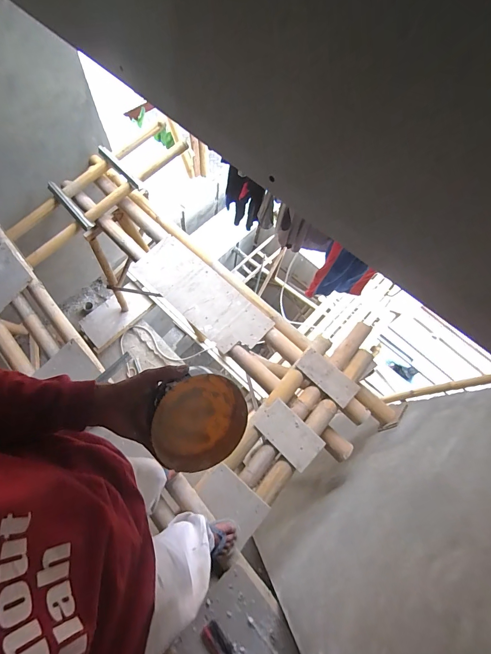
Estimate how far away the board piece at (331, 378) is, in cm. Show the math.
Edges: (302, 355), (352, 399)
Actual span ≈ 28.9 cm
Apparent span = √((352 - 302)² + (399 - 355)²) = 67 px
Focal length ≈ 320 px
Depth = focal length × actual span / apparent span = 320 × 28.9 / 67 = 138.0 cm
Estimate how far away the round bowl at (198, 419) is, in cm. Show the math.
Edges: (198, 366), (198, 472)
Actual span ≈ 15.9 cm
Apparent span = 472 - 366 = 106 px
Depth = focal length × actual span / apparent span = 320 × 15.9 / 106 = 48.0 cm
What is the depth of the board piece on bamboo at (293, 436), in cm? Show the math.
Edges: (260, 407), (313, 460)
Actual span ≈ 30.6 cm
Apparent span = √((313 - 260)² + (460 - 407)²) = 75 px
Depth = focal length × actual span / apparent span = 320 × 30.6 / 75 = 130.6 cm
